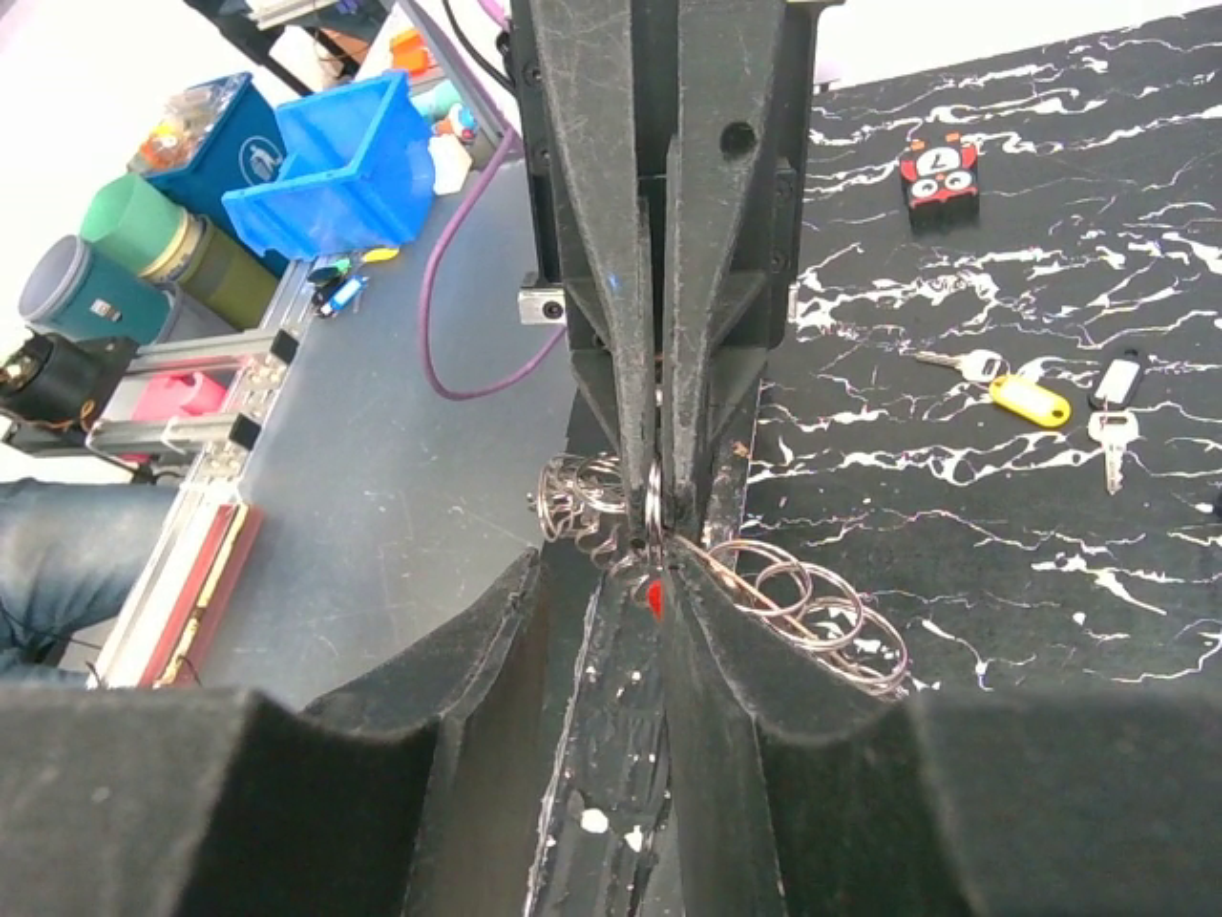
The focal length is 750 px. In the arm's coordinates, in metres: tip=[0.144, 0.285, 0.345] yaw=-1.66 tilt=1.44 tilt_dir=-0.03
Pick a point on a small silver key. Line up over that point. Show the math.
Small silver key: pixel (1114, 428)
Going straight down, the gripper lands at: (840, 799)
Offset right in the picture ≈ 0.191 m
Offset up in the picture ≈ 0.190 m
Picture right, in the arm's axes = (cos(yaw), sin(yaw)) = (cos(-1.66), sin(-1.66)) = (-0.089, -0.996)
Picture up, in the arm's axes = (-sin(yaw), cos(yaw)) = (0.996, -0.089)
Move = offset right × picture right + offset up × picture up = 0.191 × (-0.089, -0.996) + 0.190 × (0.996, -0.089) = (0.172, -0.207) m
Goal = tip + move = (0.144, 0.285) + (0.172, -0.207) = (0.316, 0.078) m
Distance to move = √(0.172² + (-0.207)²) = 0.269 m
Already lined up (within 0.02 m)? 0.269 ≥ 0.02, so no
